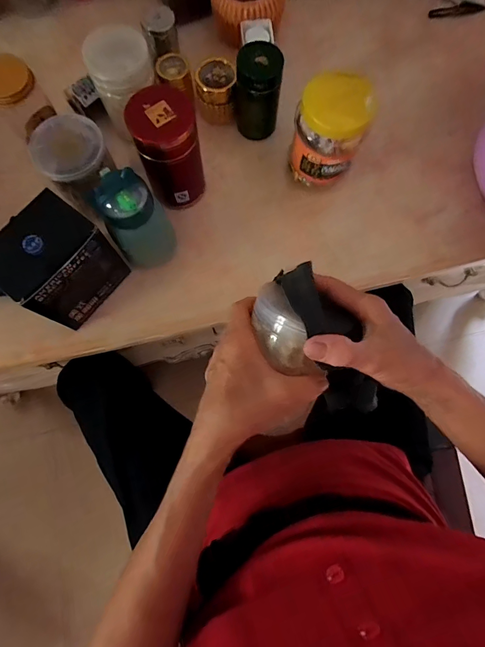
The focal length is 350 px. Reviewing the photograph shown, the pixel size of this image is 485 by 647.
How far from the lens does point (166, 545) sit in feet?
0.81

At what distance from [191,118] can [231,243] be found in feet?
0.60

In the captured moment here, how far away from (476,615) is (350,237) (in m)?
0.50

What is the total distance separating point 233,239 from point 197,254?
2.46 inches

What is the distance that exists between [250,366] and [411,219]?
0.45m

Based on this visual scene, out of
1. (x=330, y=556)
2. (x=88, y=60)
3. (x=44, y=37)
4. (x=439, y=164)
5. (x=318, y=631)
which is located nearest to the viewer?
(x=318, y=631)

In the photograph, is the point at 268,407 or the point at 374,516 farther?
the point at 374,516

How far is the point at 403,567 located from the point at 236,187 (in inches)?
21.14

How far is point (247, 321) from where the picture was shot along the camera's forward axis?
299 millimetres

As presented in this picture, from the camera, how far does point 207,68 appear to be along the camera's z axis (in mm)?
519

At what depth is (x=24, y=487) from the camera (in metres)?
1.24

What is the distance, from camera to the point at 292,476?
0.38 metres

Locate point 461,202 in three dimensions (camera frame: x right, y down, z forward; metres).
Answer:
(0.342, -0.189, 0.551)

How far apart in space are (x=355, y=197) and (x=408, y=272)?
151 millimetres

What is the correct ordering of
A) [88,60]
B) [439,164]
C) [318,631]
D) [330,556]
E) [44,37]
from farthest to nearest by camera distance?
[44,37] > [439,164] > [88,60] > [330,556] > [318,631]

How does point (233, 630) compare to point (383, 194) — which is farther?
point (383, 194)

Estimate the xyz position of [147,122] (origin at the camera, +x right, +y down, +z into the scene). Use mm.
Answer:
(-111, -233, 409)

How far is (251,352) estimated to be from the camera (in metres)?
0.28

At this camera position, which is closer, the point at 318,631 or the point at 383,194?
the point at 318,631

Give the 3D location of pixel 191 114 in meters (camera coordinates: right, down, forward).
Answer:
(-0.061, -0.251, 0.422)

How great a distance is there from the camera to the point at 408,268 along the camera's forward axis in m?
0.58

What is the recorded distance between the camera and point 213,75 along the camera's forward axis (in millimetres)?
522

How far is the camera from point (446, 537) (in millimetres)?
255
